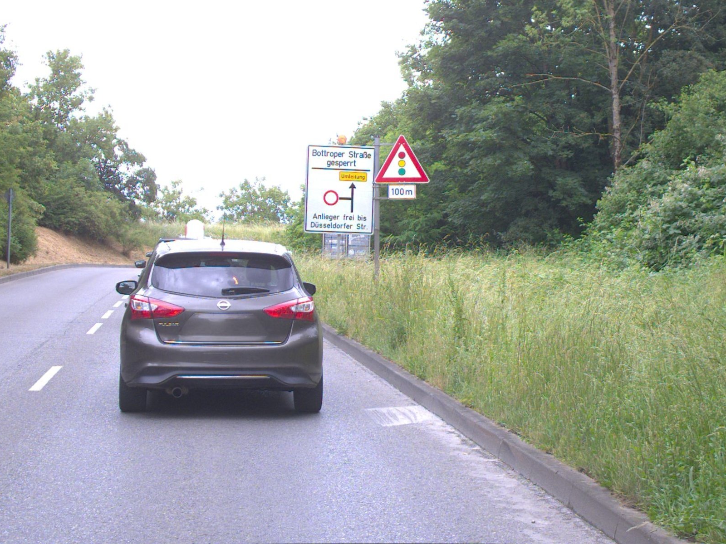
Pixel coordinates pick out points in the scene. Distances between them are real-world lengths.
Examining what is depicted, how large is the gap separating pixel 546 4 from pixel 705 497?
36665 mm

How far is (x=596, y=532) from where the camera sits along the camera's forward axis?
832 centimetres

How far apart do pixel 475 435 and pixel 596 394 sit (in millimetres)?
2058

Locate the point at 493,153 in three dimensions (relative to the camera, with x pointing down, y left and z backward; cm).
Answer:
(-325, -360, -4278)

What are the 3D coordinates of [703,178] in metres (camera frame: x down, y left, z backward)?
(-1.78, -6.50, -29.68)

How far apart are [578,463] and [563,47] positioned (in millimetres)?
31523

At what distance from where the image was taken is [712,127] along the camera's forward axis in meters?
30.2

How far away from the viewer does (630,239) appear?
30686mm

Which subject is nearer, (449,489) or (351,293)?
(449,489)

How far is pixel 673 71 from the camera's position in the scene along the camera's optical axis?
43103 mm

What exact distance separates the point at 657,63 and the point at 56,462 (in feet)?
122

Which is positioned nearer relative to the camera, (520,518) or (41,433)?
(520,518)

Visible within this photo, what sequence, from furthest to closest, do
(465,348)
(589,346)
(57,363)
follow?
(57,363), (465,348), (589,346)

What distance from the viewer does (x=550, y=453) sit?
33.3ft

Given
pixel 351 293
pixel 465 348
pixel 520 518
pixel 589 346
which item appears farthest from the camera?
pixel 351 293

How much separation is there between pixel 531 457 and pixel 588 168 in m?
42.1

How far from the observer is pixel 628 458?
28.4 ft

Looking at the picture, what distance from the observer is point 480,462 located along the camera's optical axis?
1095cm

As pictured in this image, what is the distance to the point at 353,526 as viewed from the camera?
8.48 metres

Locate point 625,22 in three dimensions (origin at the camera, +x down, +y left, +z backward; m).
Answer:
(-6.49, -6.88, -40.63)

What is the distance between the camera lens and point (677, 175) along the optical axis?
1398 inches

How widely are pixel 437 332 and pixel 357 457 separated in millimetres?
4973

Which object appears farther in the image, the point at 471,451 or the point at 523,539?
the point at 471,451
